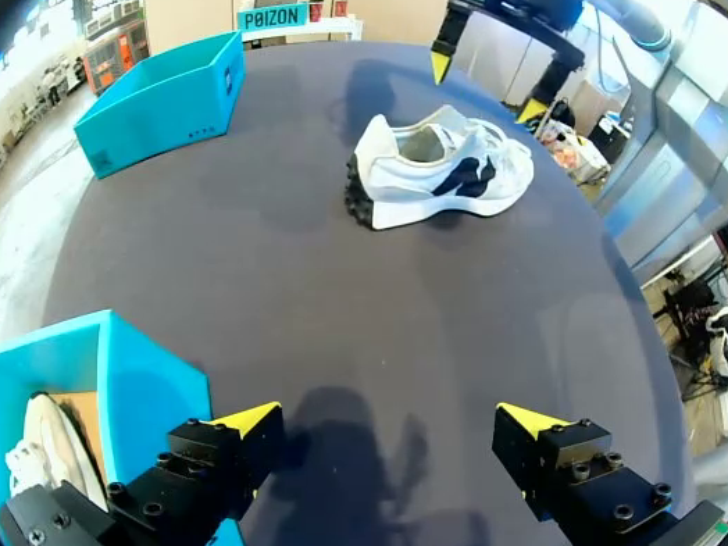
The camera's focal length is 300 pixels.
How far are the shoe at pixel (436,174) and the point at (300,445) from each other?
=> 29.5cm
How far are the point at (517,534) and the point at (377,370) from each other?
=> 22.6cm
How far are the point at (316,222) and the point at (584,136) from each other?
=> 286.7cm
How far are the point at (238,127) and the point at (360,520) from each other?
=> 59.1cm
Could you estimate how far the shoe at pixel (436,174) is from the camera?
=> 29.6cm
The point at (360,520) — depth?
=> 18.1cm
